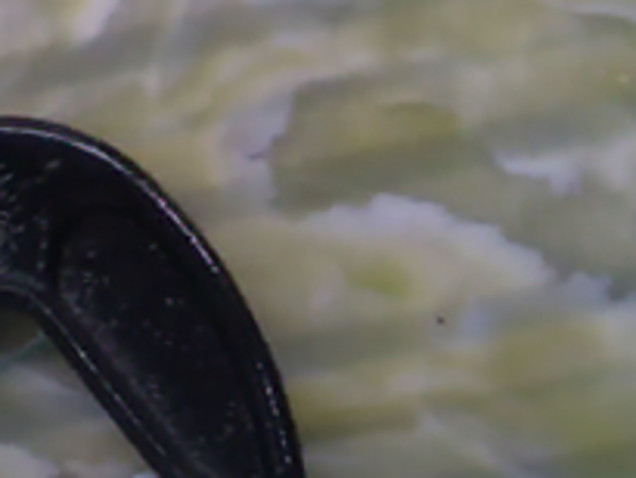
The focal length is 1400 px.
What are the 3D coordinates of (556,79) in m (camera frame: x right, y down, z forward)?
(0.054, -0.037, 0.331)

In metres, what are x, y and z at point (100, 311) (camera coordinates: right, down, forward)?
(-0.049, 0.016, 0.311)

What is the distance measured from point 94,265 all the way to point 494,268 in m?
0.093

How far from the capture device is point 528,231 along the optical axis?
33.2 cm

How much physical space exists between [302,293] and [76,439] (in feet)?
0.209

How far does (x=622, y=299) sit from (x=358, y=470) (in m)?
0.073

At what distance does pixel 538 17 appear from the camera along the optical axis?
33.0 cm

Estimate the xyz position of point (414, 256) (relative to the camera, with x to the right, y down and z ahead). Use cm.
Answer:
(2.2, 0.4, 33.0)

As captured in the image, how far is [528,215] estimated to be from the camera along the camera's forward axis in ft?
1.088

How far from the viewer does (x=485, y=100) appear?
330 millimetres

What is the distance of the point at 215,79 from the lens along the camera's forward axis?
1.070 feet

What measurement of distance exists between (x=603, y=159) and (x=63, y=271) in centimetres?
12.7

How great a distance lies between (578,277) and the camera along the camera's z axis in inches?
13.10

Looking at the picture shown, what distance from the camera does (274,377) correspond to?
0.313 m

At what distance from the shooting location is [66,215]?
31.0 cm

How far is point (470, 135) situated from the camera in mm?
330

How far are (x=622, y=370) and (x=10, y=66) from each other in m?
0.159

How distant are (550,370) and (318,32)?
0.313 ft
